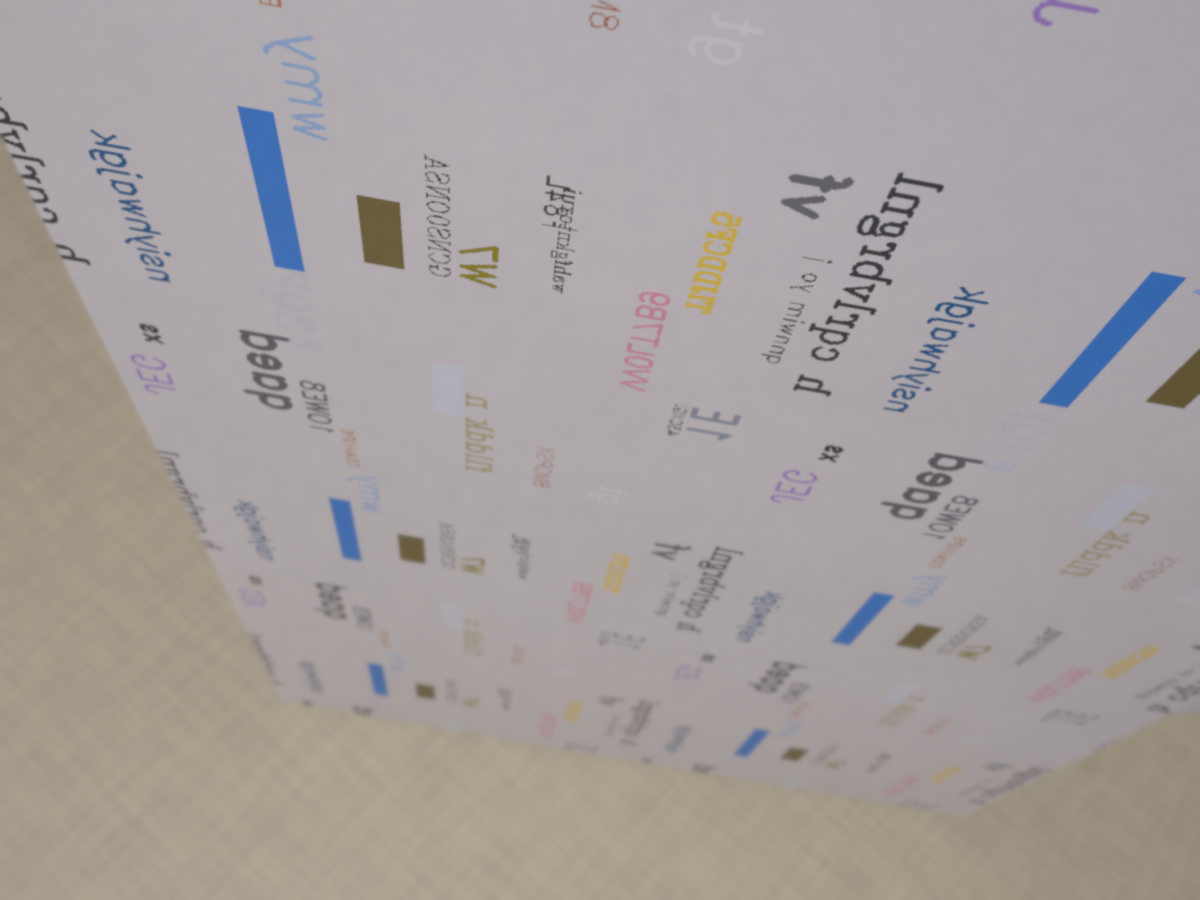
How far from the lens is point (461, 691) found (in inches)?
11.88

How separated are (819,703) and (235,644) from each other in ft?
0.56

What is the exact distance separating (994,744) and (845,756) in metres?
0.04

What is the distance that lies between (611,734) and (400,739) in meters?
0.06

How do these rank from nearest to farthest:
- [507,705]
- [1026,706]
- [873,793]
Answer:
[1026,706], [507,705], [873,793]

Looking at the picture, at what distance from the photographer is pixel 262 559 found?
0.783 feet

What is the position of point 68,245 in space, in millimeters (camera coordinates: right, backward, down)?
(-66, -150, -25)

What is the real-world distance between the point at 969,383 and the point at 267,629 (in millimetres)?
186

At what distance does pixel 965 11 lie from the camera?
0.10m

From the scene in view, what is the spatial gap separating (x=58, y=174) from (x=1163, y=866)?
335 mm

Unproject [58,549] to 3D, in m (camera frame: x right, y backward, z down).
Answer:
(-0.157, -0.351, 0.029)

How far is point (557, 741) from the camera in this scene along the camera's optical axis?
0.33 meters

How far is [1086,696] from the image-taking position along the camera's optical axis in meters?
0.24

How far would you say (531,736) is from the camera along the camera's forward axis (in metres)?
0.33

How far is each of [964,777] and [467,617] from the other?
139 millimetres

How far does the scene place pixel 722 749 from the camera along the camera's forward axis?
0.32m

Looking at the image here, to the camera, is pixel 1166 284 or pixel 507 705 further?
pixel 507 705

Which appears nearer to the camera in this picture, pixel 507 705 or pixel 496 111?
pixel 496 111

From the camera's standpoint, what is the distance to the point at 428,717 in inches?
12.96

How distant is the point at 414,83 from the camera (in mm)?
116

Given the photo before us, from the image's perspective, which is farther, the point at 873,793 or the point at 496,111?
the point at 873,793

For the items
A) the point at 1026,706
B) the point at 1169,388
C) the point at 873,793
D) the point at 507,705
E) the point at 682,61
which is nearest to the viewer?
the point at 682,61

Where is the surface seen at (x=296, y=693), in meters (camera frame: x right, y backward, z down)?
(-0.082, -0.327, 0.066)
